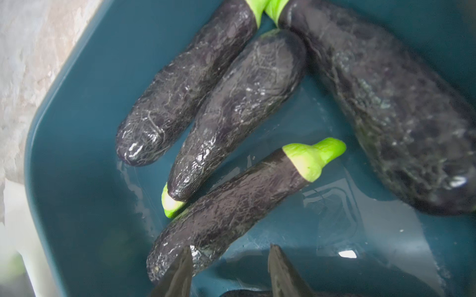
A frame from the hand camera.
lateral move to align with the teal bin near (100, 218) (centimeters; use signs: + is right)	-11
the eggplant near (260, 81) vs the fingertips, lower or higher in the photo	higher
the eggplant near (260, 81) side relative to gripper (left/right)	right
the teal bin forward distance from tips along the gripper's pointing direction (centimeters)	4
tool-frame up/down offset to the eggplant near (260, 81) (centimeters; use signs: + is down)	-8
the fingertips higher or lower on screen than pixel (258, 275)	higher
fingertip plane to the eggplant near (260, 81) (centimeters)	4
